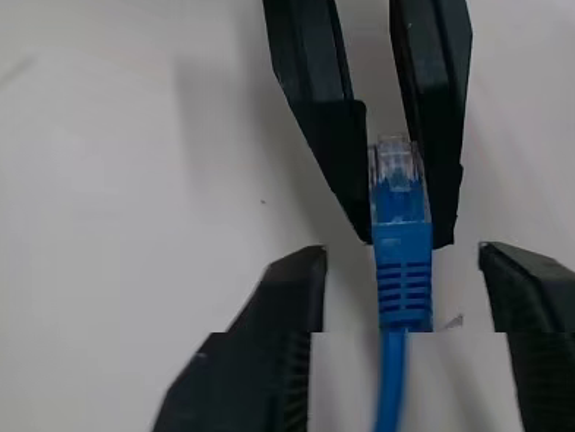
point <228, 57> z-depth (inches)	7.9
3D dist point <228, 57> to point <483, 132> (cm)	9.3
